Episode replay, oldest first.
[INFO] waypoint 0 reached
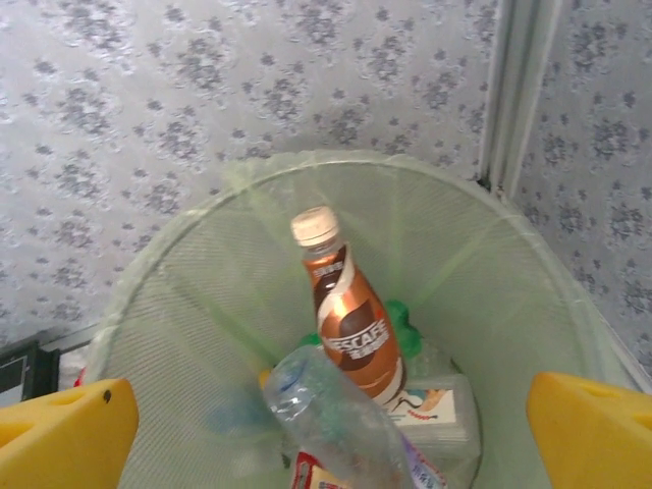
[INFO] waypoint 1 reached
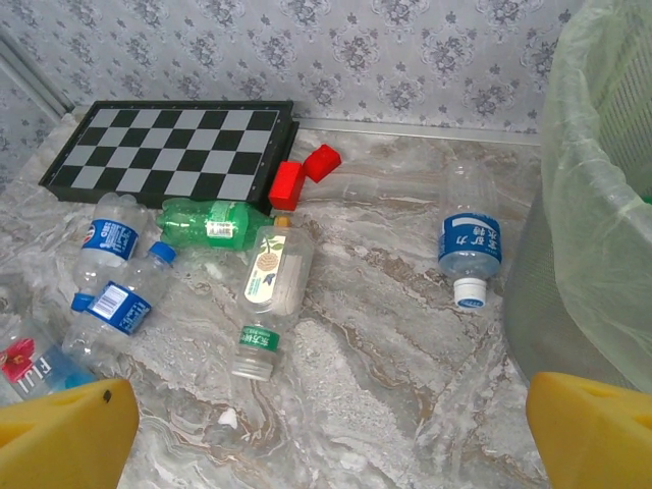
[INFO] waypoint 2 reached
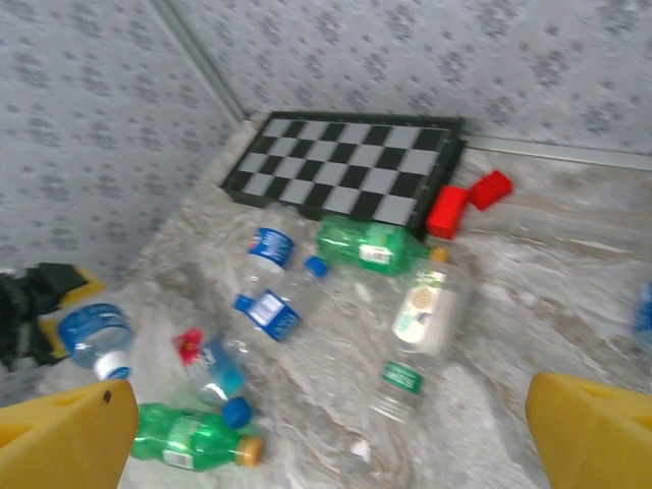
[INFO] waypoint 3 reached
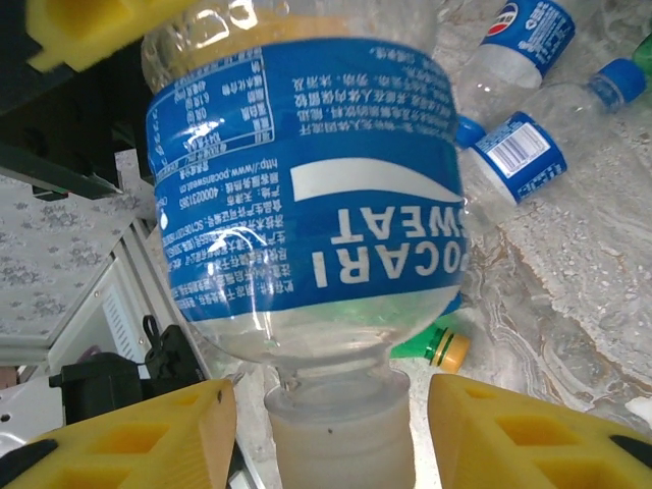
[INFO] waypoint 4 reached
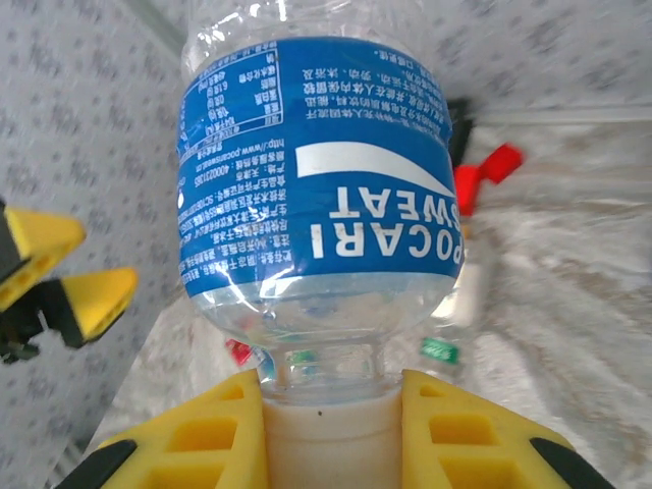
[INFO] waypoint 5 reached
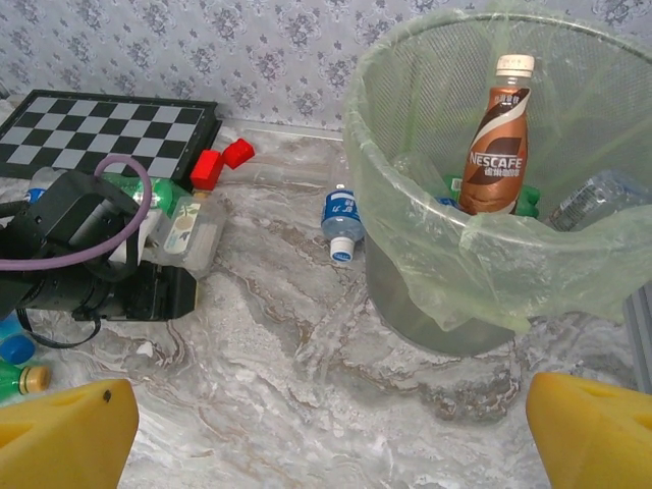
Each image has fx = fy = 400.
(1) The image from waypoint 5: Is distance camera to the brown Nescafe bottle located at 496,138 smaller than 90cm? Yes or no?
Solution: Yes.
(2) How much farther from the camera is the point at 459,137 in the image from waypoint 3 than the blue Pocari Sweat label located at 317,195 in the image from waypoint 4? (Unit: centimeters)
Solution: 25.1cm.
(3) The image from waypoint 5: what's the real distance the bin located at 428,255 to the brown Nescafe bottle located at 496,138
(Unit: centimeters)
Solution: 19.0cm.
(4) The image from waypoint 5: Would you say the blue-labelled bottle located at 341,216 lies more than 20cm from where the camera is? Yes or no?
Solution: Yes.
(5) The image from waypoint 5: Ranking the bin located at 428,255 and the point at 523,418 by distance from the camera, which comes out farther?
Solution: The point at 523,418.
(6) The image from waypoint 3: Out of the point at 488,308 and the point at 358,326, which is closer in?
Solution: The point at 358,326.
